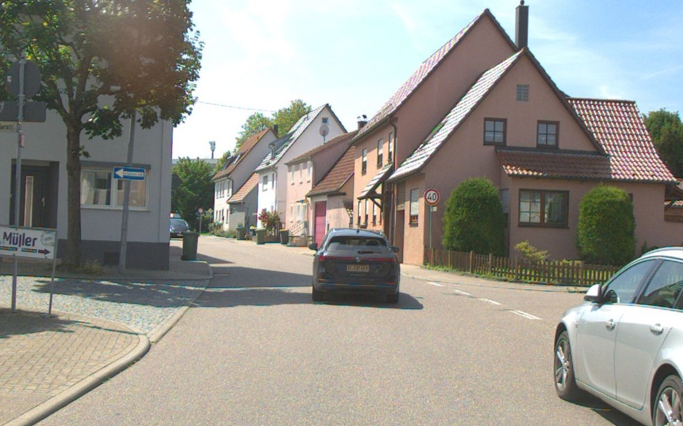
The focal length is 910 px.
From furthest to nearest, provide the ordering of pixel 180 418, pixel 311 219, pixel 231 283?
pixel 311 219, pixel 231 283, pixel 180 418

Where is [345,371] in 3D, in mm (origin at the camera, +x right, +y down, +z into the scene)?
(48, 1659, 10009)

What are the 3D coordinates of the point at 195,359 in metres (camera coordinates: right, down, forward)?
(-1.75, 1.68, 10.83)

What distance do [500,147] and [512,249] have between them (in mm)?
3953

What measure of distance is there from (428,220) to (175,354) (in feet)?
78.9

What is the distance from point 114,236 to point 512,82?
17.5 metres

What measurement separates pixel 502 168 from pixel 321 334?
23.2 meters

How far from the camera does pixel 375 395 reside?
8.62 meters

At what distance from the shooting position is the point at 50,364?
31.1ft

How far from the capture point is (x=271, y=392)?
28.3 ft

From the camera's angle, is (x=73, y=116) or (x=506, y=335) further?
(x=73, y=116)

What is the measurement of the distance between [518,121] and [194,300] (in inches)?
802

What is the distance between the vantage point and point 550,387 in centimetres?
947

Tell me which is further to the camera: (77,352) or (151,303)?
(151,303)

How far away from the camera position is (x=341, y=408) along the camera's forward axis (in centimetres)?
790

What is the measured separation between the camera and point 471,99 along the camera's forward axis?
37.3 m

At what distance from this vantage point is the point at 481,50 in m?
40.6

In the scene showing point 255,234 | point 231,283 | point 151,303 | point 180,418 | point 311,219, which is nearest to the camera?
point 180,418

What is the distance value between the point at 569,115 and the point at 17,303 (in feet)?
82.5

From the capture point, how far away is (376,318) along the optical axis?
51.0 feet

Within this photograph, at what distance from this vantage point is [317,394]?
8.49 m

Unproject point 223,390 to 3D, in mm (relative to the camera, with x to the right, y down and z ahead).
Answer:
(-1145, 1641, 8782)
